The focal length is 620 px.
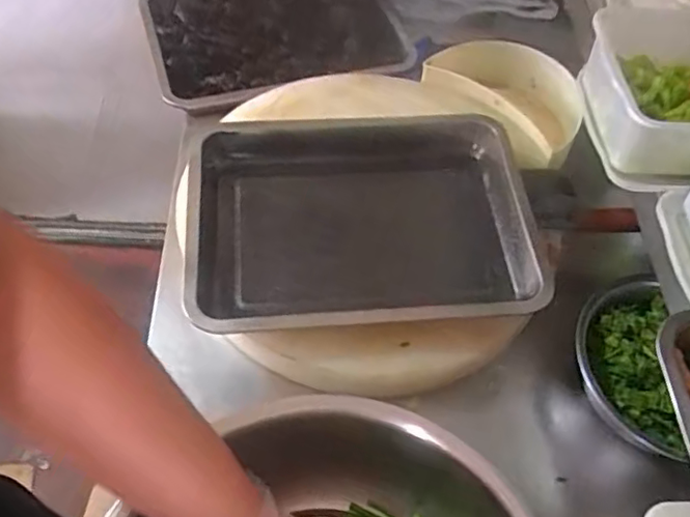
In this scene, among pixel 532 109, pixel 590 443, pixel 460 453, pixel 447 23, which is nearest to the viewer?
pixel 460 453

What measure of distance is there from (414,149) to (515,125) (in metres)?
0.163

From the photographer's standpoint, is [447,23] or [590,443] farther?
[447,23]

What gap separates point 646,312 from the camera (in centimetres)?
73.0

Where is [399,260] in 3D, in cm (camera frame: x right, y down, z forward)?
(6.8, 0.4, 76.4)

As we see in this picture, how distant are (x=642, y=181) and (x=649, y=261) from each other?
0.907 feet

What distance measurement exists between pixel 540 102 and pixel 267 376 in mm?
627

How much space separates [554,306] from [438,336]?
0.659 feet

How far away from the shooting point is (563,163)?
32.73 inches

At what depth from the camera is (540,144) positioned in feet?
2.896

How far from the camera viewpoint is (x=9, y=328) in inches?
15.07

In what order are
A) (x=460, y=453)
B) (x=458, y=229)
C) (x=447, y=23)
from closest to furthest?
(x=460, y=453)
(x=458, y=229)
(x=447, y=23)

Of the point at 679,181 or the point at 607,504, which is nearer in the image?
the point at 679,181

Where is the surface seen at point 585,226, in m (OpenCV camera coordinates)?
(0.306, -0.040, 0.792)

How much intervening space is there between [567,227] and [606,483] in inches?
12.63

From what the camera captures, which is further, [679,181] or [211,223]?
[211,223]

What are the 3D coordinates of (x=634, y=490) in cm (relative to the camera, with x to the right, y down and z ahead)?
(33.3, 26.8, 69.8)

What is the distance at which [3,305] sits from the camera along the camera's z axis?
0.381 m

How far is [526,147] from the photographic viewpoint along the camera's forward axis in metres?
0.891

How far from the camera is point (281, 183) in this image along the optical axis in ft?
2.625

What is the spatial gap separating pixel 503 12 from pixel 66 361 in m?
0.996

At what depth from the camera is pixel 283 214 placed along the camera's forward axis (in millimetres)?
781

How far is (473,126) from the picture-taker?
821mm
